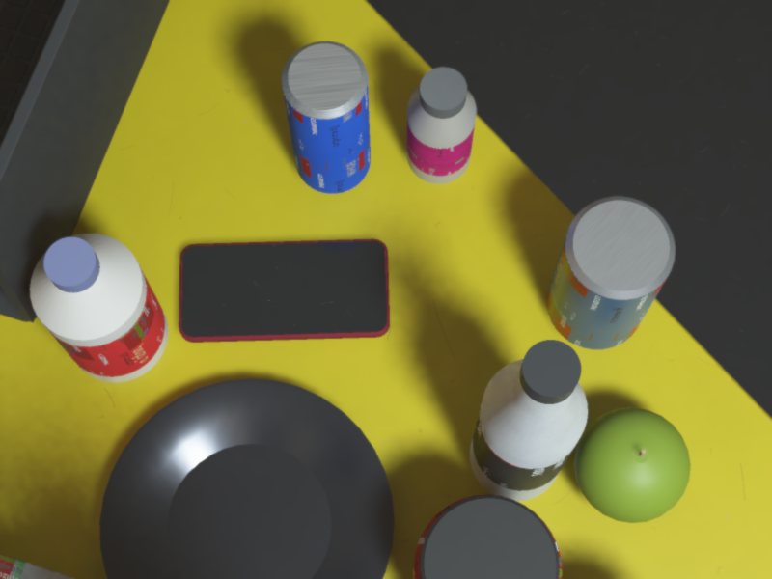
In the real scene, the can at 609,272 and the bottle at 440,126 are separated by 15.3 centimetres, point to point.
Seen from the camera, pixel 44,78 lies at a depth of 81.0 centimetres.
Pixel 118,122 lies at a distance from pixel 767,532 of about 52.4 centimetres.
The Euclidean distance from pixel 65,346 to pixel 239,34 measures 28.0 centimetres.
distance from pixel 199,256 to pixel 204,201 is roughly 4.4 centimetres
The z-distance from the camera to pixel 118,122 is 101.8 centimetres.
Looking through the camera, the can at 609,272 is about 85.8 centimetres away.
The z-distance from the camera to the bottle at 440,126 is 92.7 centimetres.
